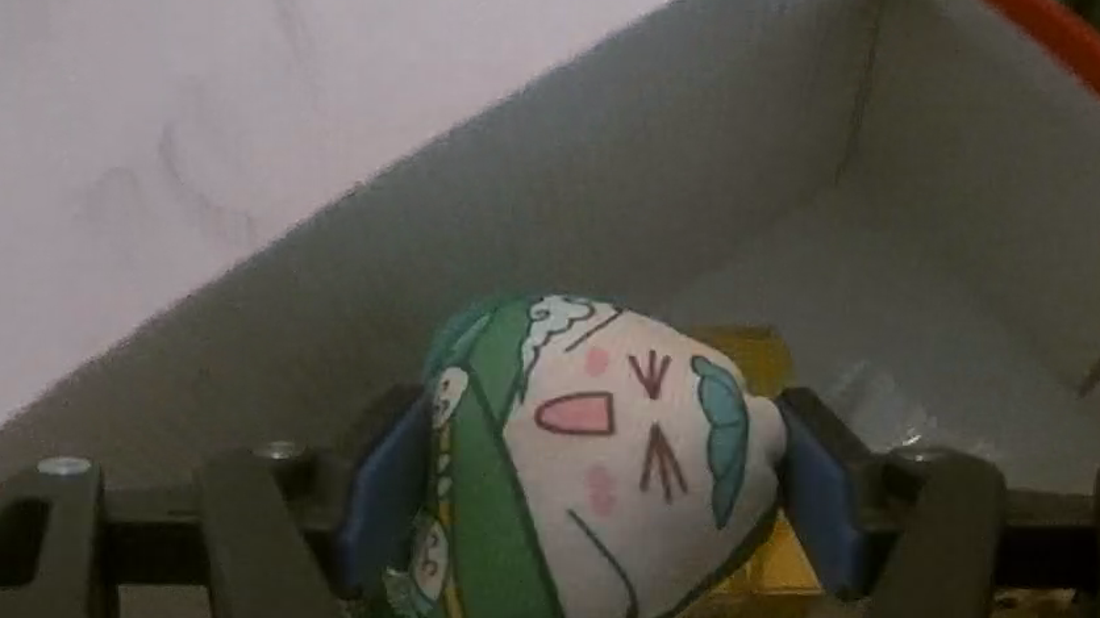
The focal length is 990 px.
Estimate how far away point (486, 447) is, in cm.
13.3
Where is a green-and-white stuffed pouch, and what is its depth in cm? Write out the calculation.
Pixel: (603, 455)
Edge pixels: (430, 474), (762, 535)
Size in pixels = √((762 - 430)² + (535 - 474)²) = 338 px
Real size ≈ 4.8 cm
Depth = focal length · real size / size in pixels = 990 · 4.8 / 338 = 14.1 cm
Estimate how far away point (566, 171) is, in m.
0.209
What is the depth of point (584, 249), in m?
0.233
